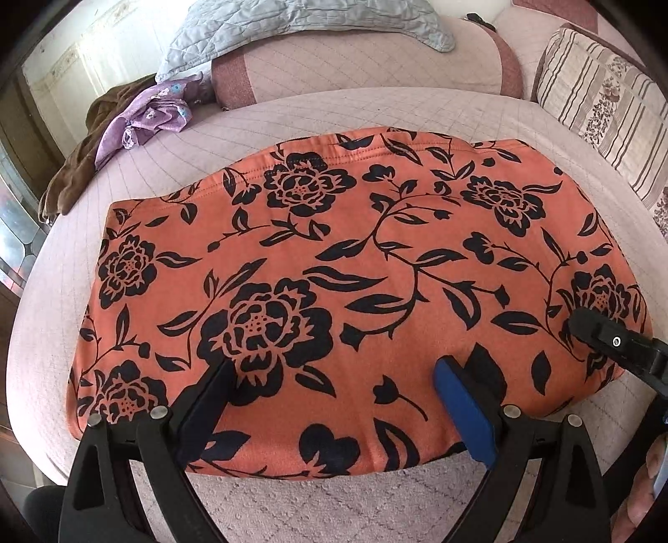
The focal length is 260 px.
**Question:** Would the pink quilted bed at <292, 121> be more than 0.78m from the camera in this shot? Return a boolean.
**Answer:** False

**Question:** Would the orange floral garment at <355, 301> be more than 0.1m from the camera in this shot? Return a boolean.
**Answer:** True

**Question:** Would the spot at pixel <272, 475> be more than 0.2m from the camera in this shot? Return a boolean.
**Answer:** False

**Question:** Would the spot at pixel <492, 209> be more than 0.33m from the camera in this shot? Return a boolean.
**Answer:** False

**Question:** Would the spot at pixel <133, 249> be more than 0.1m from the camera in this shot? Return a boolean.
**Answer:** True

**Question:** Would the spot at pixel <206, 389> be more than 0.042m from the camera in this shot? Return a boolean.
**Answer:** True

